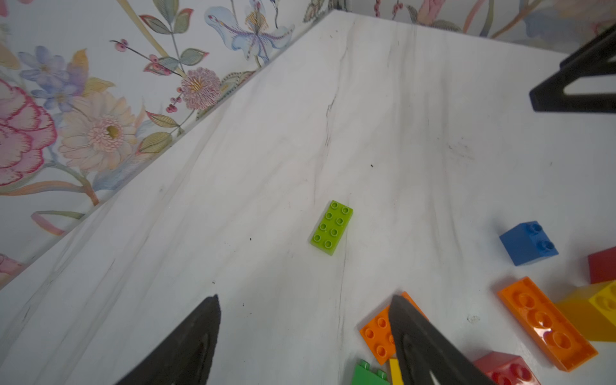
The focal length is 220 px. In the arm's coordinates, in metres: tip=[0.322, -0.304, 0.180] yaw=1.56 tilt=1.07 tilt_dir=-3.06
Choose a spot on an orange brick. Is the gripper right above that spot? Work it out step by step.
Orange brick: at (557, 337)
Going straight down, the gripper lands at: (332, 328)
Gap right in the image ≈ 0.198 m
Gap up in the image ≈ -0.009 m
Image right, in the arm's axes = (cos(yaw), sin(yaw)) = (cos(1.56), sin(1.56)) = (0.011, 1.000)
Image up, in the arm's axes = (-sin(yaw), cos(yaw)) = (-1.000, 0.011)
Move = gap right × image right + gap up × image up = 0.198 × (0.011, 1.000) + (-0.009) × (-1.000, 0.011) = (0.011, 0.198) m
Target = tip + move = (0.322, -0.304) + (0.011, 0.198) = (0.333, -0.106) m
Length of the move = √(0.011² + 0.198²) = 0.198 m
Lined up (within 0.02 m)? 0.198 ≥ 0.02, so no
